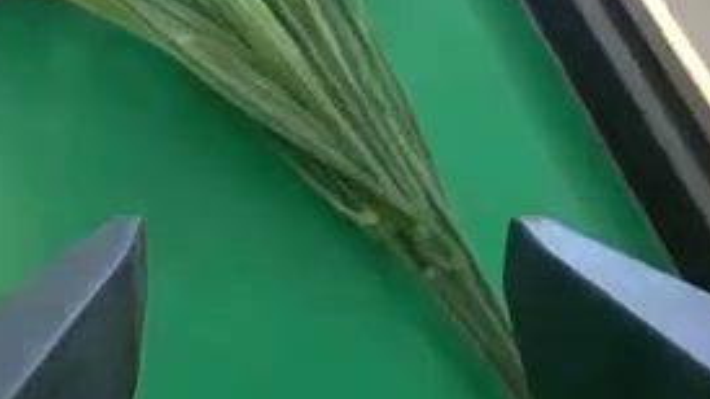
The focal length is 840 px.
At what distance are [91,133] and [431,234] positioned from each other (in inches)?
3.41

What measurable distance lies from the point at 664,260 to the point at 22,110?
163 mm

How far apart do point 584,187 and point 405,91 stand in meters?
0.051

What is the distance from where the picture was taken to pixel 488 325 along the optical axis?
0.656 feet

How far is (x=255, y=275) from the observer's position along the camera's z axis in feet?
0.650

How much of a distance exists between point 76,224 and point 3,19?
2.45 inches

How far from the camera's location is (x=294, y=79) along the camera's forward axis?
0.194 metres

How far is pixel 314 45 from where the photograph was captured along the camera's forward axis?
8.21 inches

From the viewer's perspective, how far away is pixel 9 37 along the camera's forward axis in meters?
0.210

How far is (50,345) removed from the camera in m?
0.069

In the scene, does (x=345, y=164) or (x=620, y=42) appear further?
(x=620, y=42)

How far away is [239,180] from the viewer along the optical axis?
0.676ft

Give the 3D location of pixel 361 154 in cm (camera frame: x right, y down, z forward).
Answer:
(0.1, -1.1, 19.9)

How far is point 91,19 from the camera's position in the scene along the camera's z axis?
0.710 ft

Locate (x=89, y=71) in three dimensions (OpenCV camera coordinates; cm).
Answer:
(-6.9, -3.3, 21.1)

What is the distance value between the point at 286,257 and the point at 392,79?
0.185 ft

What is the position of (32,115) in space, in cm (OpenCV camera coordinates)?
(-8.1, -2.1, 20.4)

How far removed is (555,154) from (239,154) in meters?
0.082

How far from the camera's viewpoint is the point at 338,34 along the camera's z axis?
0.708 ft
